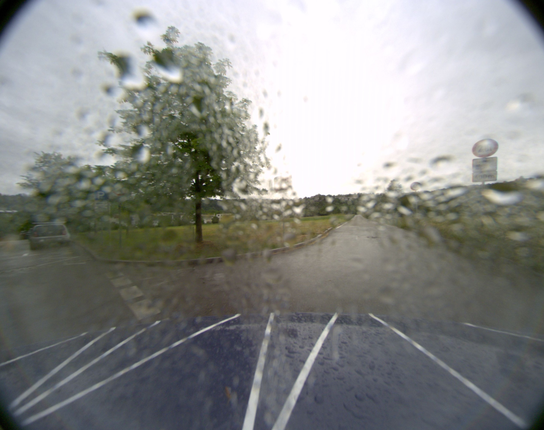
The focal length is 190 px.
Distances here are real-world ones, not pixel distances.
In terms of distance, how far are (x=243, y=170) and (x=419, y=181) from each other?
40.5 feet

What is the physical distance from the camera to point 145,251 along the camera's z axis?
8.76 m

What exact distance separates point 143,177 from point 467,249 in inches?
412

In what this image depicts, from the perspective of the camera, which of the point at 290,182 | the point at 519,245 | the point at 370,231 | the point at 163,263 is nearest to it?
the point at 519,245

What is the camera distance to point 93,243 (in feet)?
41.1

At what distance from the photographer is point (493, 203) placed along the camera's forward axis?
236 feet

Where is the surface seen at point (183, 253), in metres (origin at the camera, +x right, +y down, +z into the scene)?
(-3.62, 1.47, 7.71)

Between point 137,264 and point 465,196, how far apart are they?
314 feet

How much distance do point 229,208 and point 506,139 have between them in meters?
10.4

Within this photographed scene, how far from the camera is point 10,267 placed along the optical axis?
7147 millimetres

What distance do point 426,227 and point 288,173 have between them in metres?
8.48

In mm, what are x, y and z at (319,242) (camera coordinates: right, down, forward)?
(1958, 1072, 8034)

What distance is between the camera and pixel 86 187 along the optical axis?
1788 cm

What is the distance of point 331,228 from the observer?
1327 centimetres

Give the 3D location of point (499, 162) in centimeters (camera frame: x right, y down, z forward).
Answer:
(720, -173, 608)

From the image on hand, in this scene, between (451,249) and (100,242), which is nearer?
(451,249)

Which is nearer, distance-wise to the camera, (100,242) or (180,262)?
(180,262)

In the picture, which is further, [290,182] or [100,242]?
[100,242]

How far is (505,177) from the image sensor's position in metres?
6.00

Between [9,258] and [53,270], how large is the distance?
611cm

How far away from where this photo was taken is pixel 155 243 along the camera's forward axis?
10.9m

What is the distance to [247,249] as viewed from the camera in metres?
8.42

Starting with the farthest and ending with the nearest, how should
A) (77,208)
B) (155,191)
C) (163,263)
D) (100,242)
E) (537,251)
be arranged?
(77,208)
(100,242)
(155,191)
(163,263)
(537,251)
